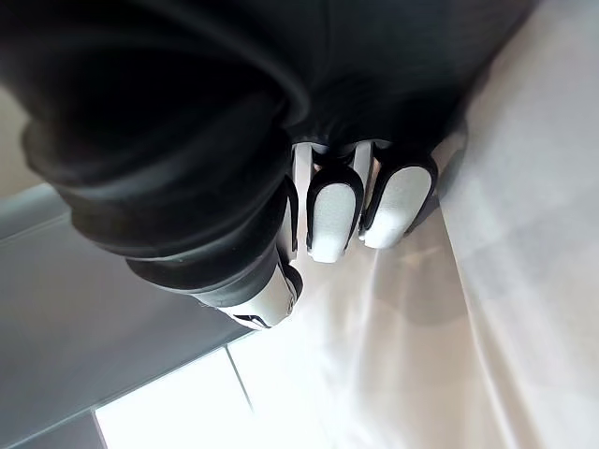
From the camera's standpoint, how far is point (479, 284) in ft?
0.336

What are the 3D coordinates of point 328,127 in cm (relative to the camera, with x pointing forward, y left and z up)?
(8.1, -1.0, 3.1)

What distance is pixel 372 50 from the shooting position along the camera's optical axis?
0.227ft

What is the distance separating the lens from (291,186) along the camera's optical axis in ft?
0.264

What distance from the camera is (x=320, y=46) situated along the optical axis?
0.063m

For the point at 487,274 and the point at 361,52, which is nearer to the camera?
the point at 361,52

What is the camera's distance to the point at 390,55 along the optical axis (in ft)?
0.235

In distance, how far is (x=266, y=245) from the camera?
7.6 centimetres

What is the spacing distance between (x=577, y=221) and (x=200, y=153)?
0.093 m

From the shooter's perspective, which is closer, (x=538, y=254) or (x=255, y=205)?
(x=255, y=205)

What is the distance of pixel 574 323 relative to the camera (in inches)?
3.00

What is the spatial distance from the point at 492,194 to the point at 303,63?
78mm

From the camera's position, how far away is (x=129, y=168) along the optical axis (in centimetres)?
5.1

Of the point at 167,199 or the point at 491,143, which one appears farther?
the point at 491,143

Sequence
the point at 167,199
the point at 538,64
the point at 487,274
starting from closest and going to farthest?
the point at 167,199 < the point at 538,64 < the point at 487,274

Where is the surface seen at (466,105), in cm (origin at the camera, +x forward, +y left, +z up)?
(9.5, -5.9, 4.4)

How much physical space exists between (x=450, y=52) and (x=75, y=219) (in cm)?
10.7

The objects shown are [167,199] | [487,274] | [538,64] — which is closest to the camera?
[167,199]

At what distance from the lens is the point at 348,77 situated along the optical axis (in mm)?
73

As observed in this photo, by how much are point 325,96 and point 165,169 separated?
0.047m

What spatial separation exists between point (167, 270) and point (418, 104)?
88mm

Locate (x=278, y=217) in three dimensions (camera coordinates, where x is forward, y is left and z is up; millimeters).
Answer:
(73, 4, 5)

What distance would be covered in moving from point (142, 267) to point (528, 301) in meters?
0.115
